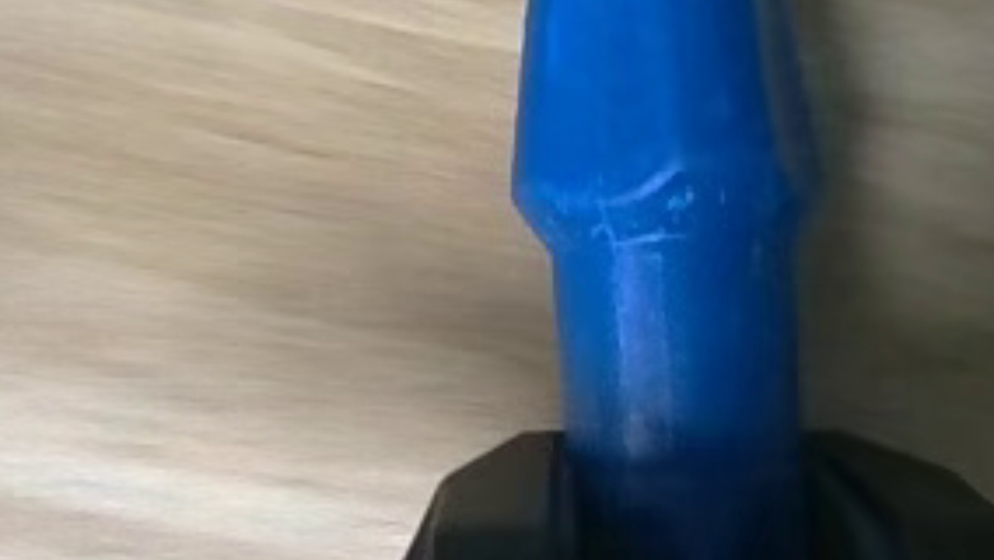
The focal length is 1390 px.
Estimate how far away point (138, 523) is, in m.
0.12
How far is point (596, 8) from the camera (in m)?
0.09
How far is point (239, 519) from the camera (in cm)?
11.7
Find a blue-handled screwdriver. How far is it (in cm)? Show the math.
Position in the image: (659, 376)
Endpoints: (564, 434), (798, 423)
Size in the image = sqrt((798 - 564)**2 + (434 - 423)**2) = 234 px
Physical size ~ 1.5 cm
Distance from the camera = focal length * physical size / size in the image = 1390 * 1.5 / 234 = 8.9 cm
